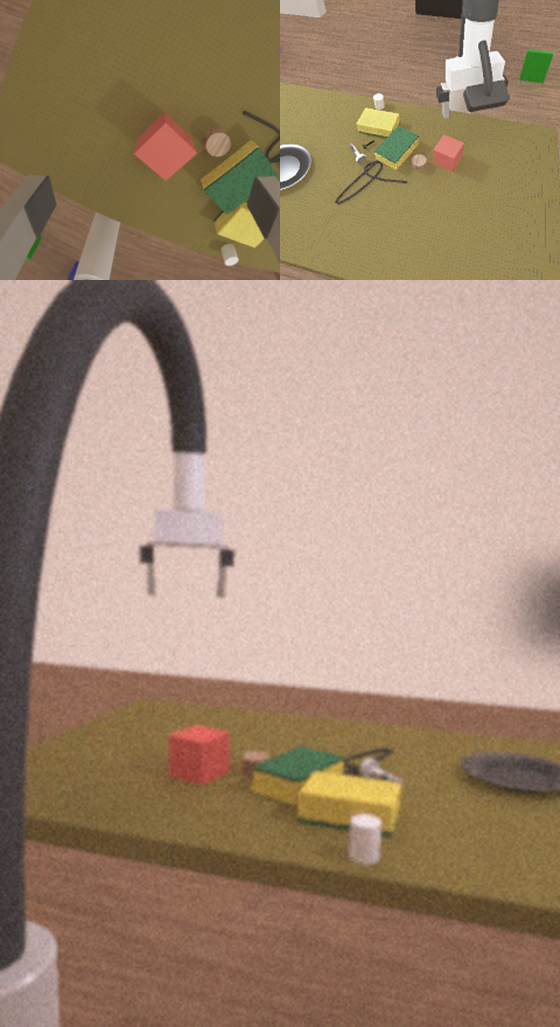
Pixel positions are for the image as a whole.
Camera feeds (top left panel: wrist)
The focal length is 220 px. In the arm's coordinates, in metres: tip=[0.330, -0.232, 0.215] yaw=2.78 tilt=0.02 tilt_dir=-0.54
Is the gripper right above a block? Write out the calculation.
Block: at (164, 147)
Going straight down, the gripper lands at: (155, 95)
Offset right in the image: about 0.014 m
Offset up in the image: about -0.056 m
Image right, in the arm's axes = (cos(yaw), sin(yaw)) = (cos(2.78), sin(2.78)) = (-0.935, 0.354)
Image up, in the arm's axes = (-sin(yaw), cos(yaw)) = (-0.354, -0.935)
Move = offset right * image right + offset up * image up = 0.014 * (-0.935, 0.354) + (-0.056) * (-0.354, -0.935) = (0.007, 0.057) m
Goal = tip + move = (0.330, -0.232) + (0.007, 0.057) = (0.337, -0.175) m
Distance to move = sqrt(0.007^2 + 0.057^2) = 0.057 m
Lined up (within 0.02 m)? 0.057 >= 0.02, so no
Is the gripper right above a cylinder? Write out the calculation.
Cylinder: at (216, 142)
Going straight down, the gripper lands at: (155, 95)
Offset right in the image: about 0.090 m
Offset up in the image: about -0.061 m
Image right, in the arm's axes = (cos(yaw), sin(yaw)) = (cos(2.78), sin(2.78)) = (-0.935, 0.354)
Image up, in the arm's axes = (-sin(yaw), cos(yaw)) = (-0.354, -0.935)
Move = offset right * image right + offset up * image up = 0.090 * (-0.935, 0.354) + (-0.061) * (-0.354, -0.935) = (-0.063, 0.089) m
Goal = tip + move = (0.330, -0.232) + (-0.063, 0.089) = (0.267, -0.143) m
Distance to move = sqrt((-0.063)^2 + 0.089^2) = 0.109 m
Lined up (within 0.02 m)? 0.109 >= 0.02, so no
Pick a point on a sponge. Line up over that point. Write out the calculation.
Sponge: at (237, 176)
Going straight down, the gripper lands at: (155, 95)
Offset right in the image: about 0.127 m
Offset up in the image: about -0.112 m
Image right, in the arm's axes = (cos(yaw), sin(yaw)) = (cos(2.78), sin(2.78)) = (-0.935, 0.354)
Image up, in the arm's axes = (-sin(yaw), cos(yaw)) = (-0.354, -0.935)
Move = offset right * image right + offset up * image up = 0.127 * (-0.935, 0.354) + (-0.112) * (-0.354, -0.935) = (-0.079, 0.150) m
Goal = tip + move = (0.330, -0.232) + (-0.079, 0.150) = (0.251, -0.082) m
Distance to move = sqrt((-0.079)^2 + 0.150^2) = 0.170 m
Already lined up (within 0.02 m)? 0.170 >= 0.02, so no
